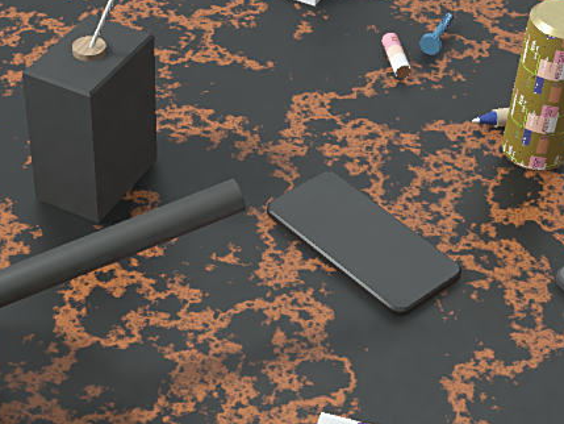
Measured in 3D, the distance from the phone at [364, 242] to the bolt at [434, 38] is 27 cm.
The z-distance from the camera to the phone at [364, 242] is 92 cm.
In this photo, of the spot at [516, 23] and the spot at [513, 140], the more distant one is the spot at [516, 23].
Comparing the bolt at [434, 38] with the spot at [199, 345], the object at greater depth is the bolt at [434, 38].
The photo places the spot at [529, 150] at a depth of 99 cm.
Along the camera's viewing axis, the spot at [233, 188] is 78 cm out.
